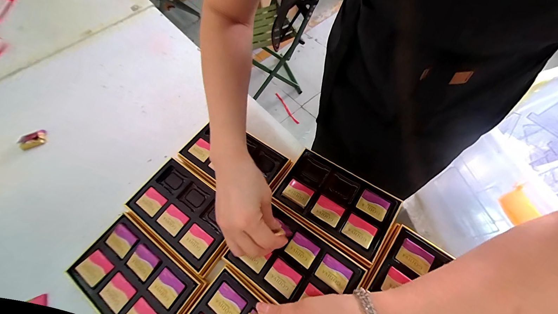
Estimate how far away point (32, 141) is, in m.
0.445
